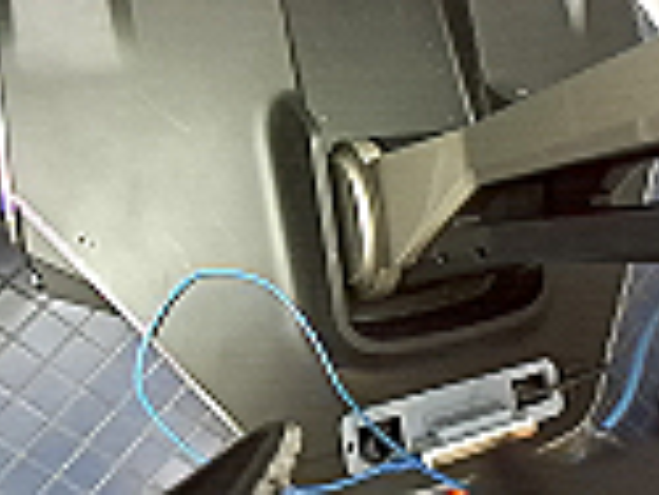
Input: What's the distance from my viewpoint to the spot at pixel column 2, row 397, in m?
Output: 0.608 m
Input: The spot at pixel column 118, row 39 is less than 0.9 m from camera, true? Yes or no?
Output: Yes
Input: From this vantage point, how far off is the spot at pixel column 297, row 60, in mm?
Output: 448 mm
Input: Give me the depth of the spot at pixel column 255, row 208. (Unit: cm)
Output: 38.4 cm
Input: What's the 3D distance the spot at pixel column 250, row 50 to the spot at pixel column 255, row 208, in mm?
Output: 134 mm
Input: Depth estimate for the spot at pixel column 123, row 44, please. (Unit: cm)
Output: 37.4 cm
